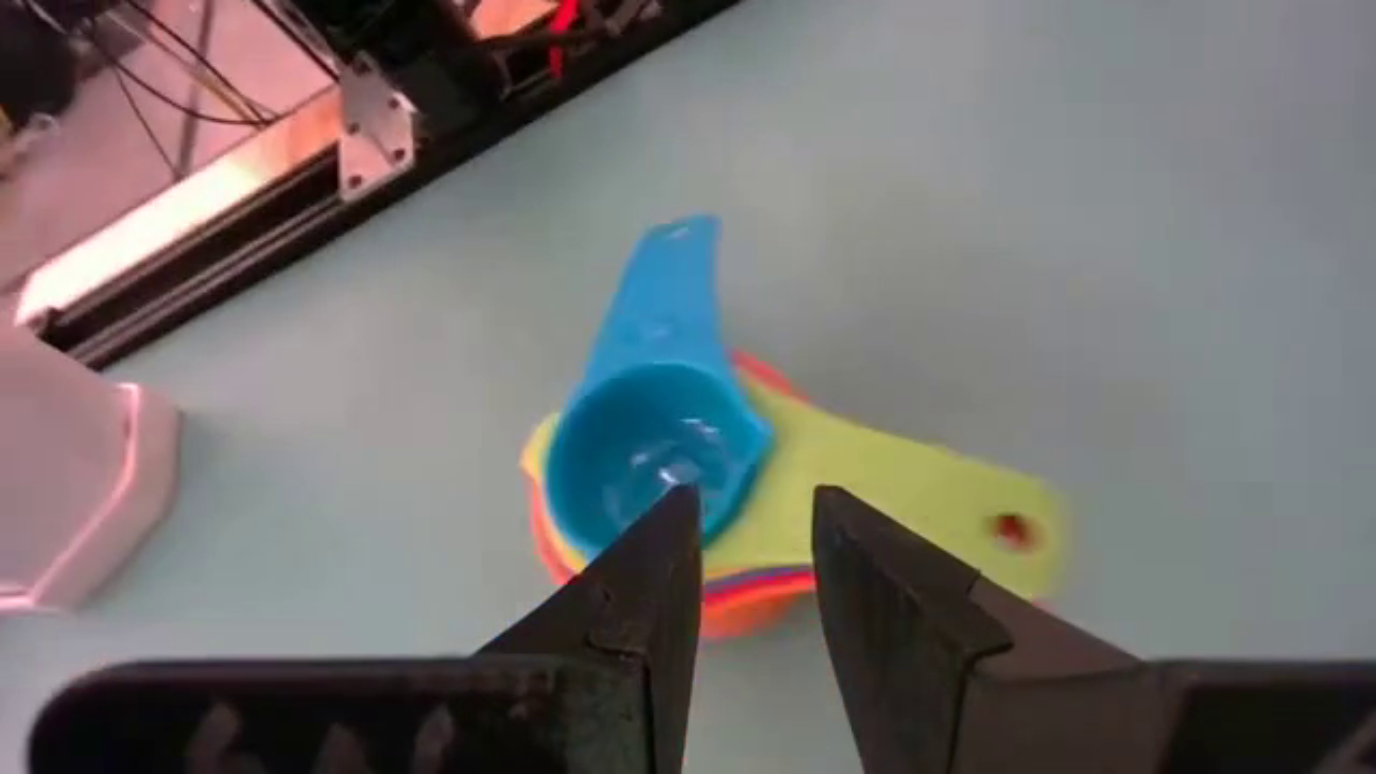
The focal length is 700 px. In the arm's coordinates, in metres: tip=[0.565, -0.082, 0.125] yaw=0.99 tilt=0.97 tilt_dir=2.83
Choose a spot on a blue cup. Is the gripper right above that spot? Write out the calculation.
Blue cup: at (643, 448)
Where the gripper would land: (881, 666)
Error right in the picture ≈ -0.052 m
Error up in the picture ≈ 0.053 m
Picture right, in the arm's axes = (cos(yaw), sin(yaw)) = (cos(0.99), sin(0.99)) = (0.549, 0.836)
Picture up, in the arm's axes = (-sin(yaw), cos(yaw)) = (-0.836, 0.549)
Move = error right · picture right + error up · picture up = -0.052 · (0.549, 0.836) + 0.053 · (-0.836, 0.549) = (-0.073, -0.014) m
Goal = tip + move = (0.565, -0.082) + (-0.073, -0.014) = (0.492, -0.096) m
Distance to move = √((-0.073)² + (-0.014)²) = 0.074 m
Lined up (within 0.02 m)? 0.074 ≥ 0.02, so no
